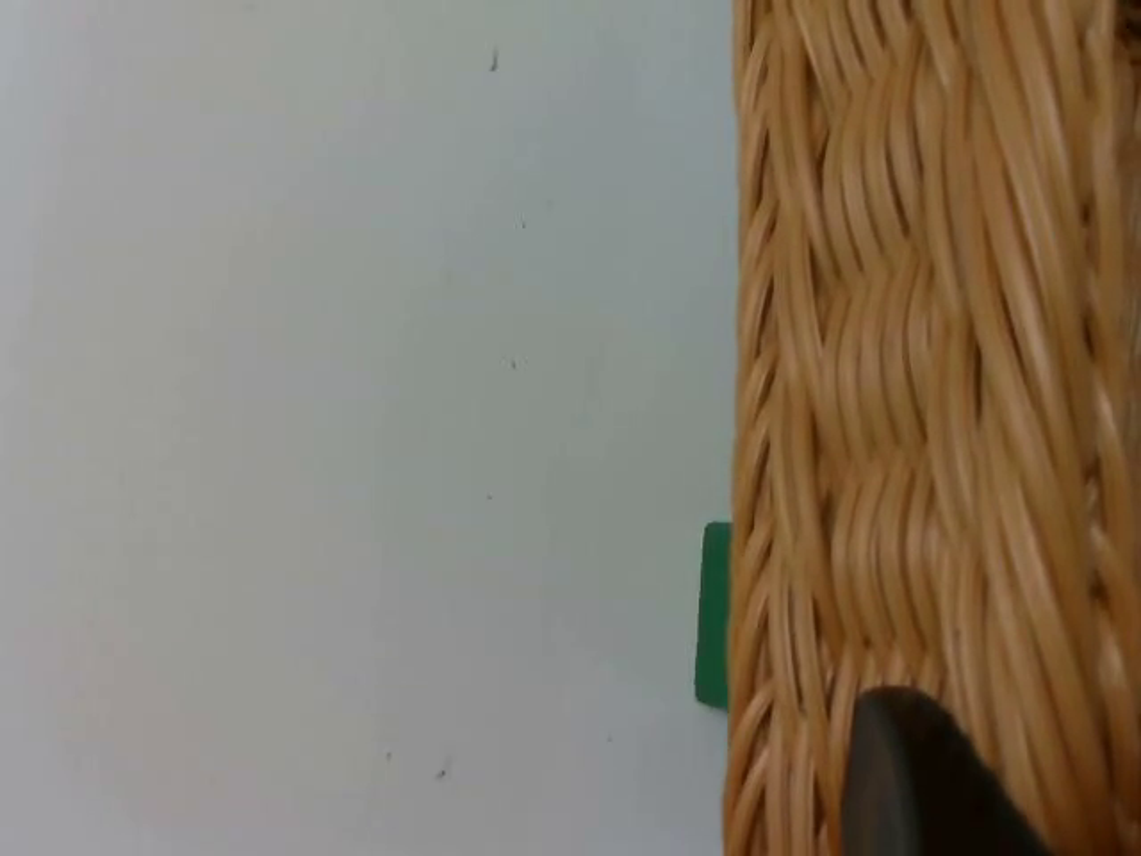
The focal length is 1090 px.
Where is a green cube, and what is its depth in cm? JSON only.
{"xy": [714, 616], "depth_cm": 30.2}
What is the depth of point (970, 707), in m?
0.102
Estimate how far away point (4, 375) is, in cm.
23.0
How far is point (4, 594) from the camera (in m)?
0.227
